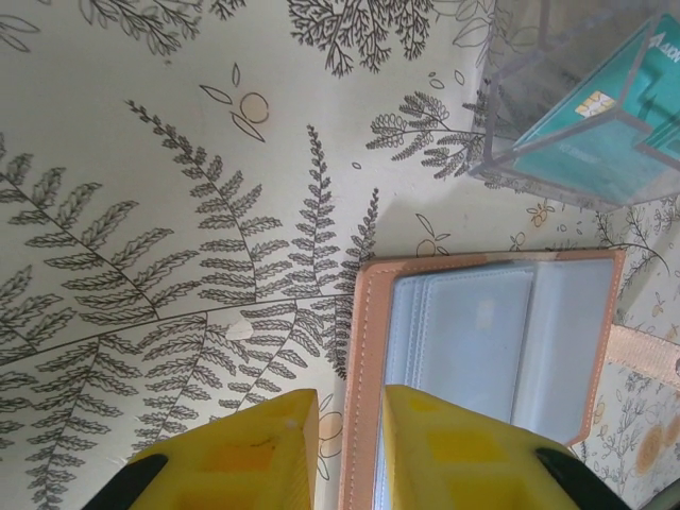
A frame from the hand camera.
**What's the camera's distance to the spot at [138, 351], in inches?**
3.9 in or so.

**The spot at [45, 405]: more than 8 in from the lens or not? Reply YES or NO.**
NO

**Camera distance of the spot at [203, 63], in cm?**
Depth: 9.5 cm.

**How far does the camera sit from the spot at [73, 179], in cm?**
Close to 8.6 cm.

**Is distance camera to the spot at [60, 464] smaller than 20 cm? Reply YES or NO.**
YES

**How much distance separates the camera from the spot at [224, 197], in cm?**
Its depth is about 10.3 cm.

